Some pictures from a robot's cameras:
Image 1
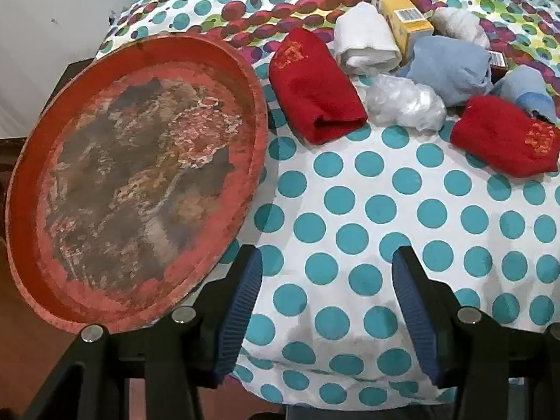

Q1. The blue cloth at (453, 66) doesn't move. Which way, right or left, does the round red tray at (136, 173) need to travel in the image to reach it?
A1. Right

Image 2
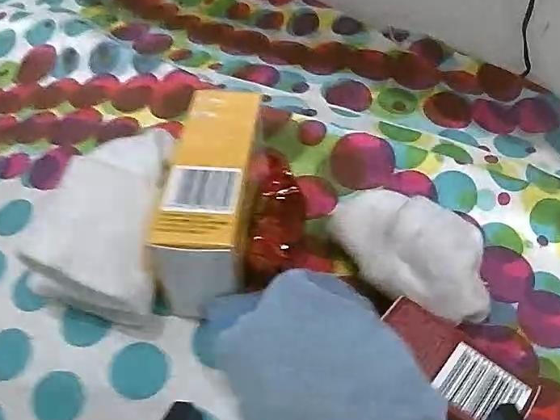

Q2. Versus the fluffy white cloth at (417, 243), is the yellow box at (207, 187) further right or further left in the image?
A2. Left

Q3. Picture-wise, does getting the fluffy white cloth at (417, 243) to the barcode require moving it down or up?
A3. Down

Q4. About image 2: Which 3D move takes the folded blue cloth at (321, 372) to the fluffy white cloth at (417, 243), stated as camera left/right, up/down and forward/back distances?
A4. Right: 0.034 metres, up: 0.041 metres, forward: 0.038 metres

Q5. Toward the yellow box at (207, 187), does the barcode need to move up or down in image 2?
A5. Up

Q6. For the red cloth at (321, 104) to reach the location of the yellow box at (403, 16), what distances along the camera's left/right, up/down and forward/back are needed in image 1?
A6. Right: 0.078 metres, up: 0.093 metres, forward: 0.020 metres

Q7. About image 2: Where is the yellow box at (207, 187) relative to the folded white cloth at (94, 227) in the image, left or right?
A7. Right

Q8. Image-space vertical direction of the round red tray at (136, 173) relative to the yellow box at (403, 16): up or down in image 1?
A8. Down

